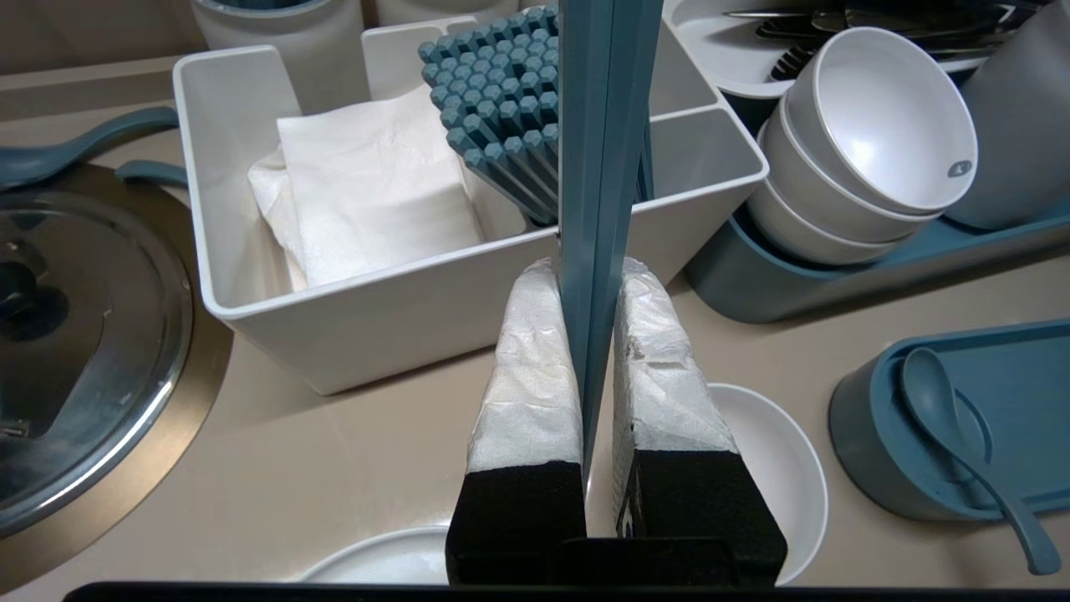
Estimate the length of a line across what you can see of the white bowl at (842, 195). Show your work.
Physical size ≈ 9.9 cm
Opposite edges: (759, 137), (902, 237)
Size in pixels = sqrt((902 - 759)^2 + (237 - 137)^2) = 174 px
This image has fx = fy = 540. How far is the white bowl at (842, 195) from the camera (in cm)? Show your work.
Distance from the camera = focal length * physical size / size in pixels = 540 * 9.9 / 174 = 30.7 cm
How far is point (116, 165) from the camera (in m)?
0.41
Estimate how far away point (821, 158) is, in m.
0.28
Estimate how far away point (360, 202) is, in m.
0.30
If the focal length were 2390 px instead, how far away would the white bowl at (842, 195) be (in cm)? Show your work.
Distance from the camera = focal length * physical size / size in pixels = 2390 * 9.9 / 174 = 136.0 cm
